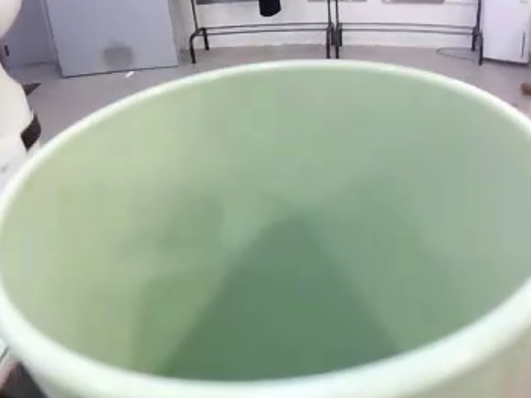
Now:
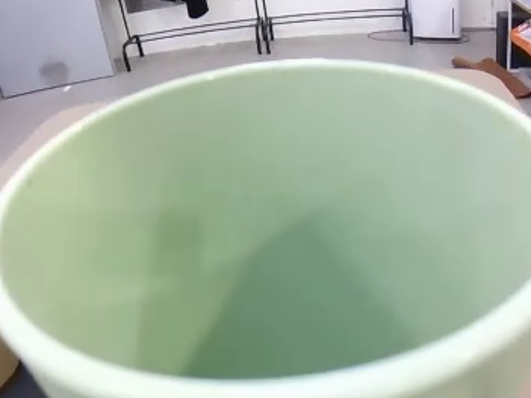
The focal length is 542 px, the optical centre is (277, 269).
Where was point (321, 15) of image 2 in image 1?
[392, 26]
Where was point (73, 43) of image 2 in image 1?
[140, 28]
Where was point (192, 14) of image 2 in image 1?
[264, 12]
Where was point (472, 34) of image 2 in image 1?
out of view
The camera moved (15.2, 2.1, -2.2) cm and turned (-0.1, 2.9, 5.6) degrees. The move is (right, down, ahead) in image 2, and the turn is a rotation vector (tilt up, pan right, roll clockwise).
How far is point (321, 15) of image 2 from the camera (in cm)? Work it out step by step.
In image 1: (392, 26)
Lens distortion: too large to triangulate
Depth by eye ≈ 368.9 cm
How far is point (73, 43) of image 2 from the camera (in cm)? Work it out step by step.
In image 1: (140, 28)
Lens distortion: too large to triangulate
Depth by eye ≈ 355.8 cm
